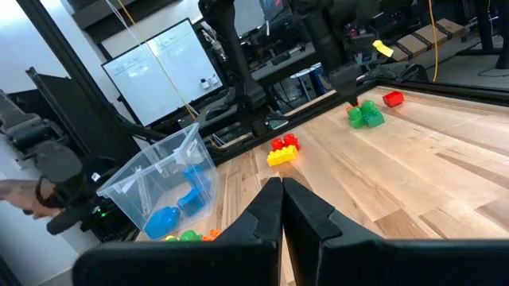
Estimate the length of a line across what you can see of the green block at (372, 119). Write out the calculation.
True span ≈ 3.7 cm
Endpoints: (365, 123), (382, 115)
Span in the image = sqrt((382 - 365)^2 + (123 - 115)^2) = 19 px
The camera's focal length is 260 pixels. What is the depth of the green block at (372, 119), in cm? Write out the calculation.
Depth = focal length * true span / span in the image = 260 * 3.7 / 19 = 50.6 cm
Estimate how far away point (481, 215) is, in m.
0.26
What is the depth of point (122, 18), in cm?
328.3
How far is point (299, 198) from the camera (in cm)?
8.4
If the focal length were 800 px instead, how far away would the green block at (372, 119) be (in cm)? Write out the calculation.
Depth = focal length * true span / span in the image = 800 * 3.7 / 19 = 155.8 cm
